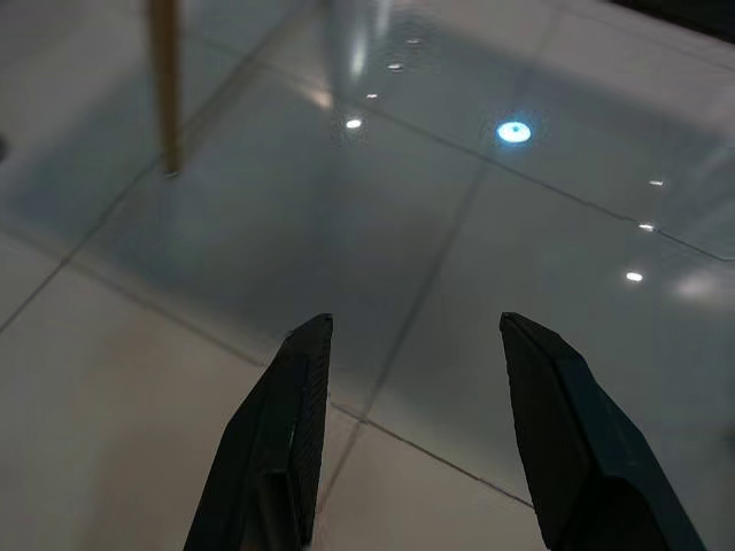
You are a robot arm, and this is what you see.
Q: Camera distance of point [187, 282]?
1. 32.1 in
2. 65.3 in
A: 1
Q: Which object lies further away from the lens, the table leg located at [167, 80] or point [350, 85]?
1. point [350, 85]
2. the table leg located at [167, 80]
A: 1
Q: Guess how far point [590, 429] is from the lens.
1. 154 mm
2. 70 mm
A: 2
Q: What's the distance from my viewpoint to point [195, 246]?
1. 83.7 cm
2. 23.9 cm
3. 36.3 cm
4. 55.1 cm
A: 1
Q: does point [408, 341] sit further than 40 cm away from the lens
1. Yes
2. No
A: 1
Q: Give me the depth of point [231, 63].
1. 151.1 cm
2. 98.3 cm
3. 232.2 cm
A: 2
